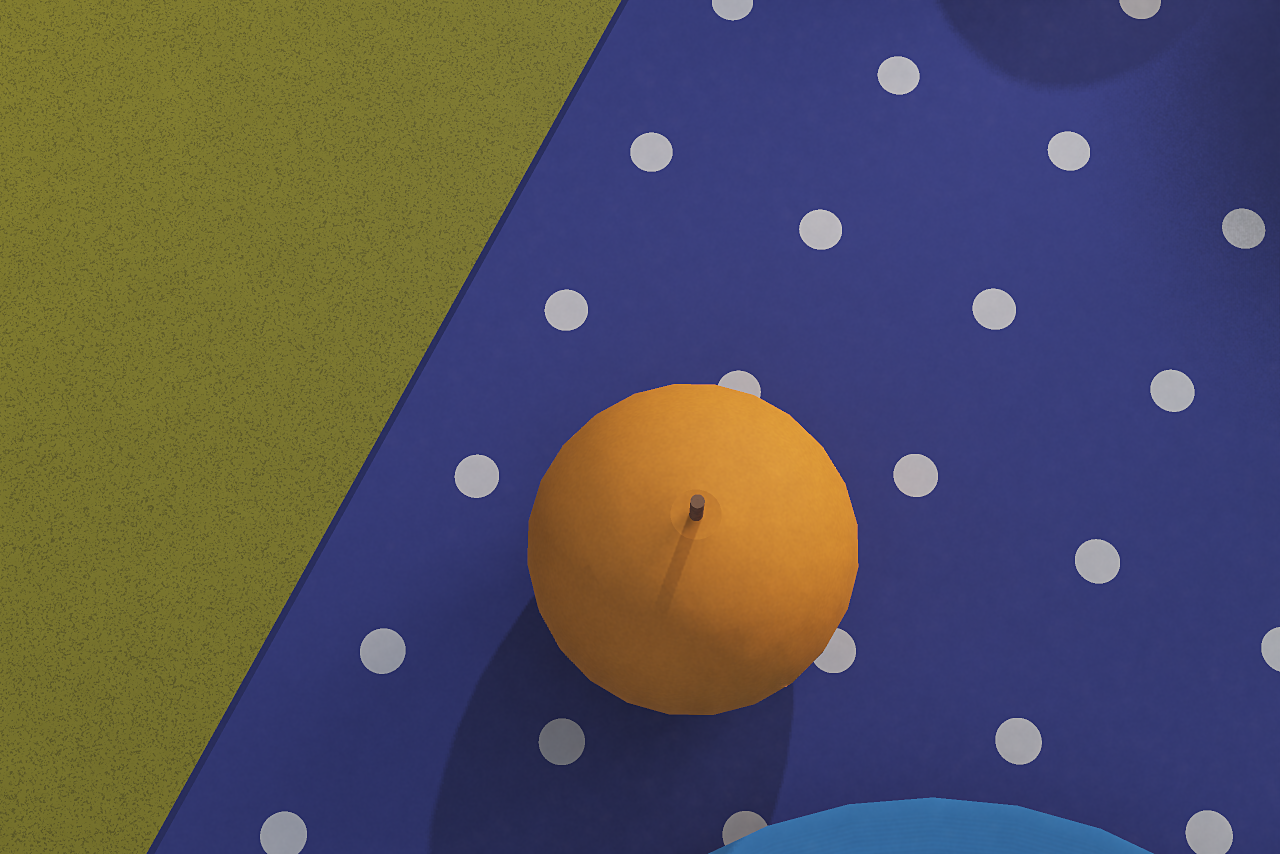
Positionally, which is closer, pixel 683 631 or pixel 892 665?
pixel 683 631

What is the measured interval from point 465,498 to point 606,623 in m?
0.068

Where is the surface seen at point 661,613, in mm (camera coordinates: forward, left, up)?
(325, -4, -33)

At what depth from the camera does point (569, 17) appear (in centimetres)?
137.4

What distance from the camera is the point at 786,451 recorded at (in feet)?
1.101

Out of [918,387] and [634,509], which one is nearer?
[634,509]

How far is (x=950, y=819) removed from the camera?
35.2cm

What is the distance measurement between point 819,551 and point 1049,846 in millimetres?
76

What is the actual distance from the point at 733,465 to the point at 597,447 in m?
0.026

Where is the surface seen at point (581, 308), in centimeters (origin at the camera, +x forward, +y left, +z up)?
(39.8, 1.3, 2.6)

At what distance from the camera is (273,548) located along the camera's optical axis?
4.152 feet

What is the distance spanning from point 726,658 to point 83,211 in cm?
110.8

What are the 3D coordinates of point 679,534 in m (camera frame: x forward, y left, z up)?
(0.325, -0.007, -0.019)

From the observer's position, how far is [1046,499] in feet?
1.268

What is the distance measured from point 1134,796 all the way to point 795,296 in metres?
0.126

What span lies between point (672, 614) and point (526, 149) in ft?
3.449

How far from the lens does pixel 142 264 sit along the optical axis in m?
1.322

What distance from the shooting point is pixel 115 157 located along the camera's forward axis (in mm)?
1345

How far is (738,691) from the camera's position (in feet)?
1.104

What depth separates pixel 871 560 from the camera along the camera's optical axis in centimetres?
38.3

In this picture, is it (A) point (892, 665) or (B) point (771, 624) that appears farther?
(A) point (892, 665)
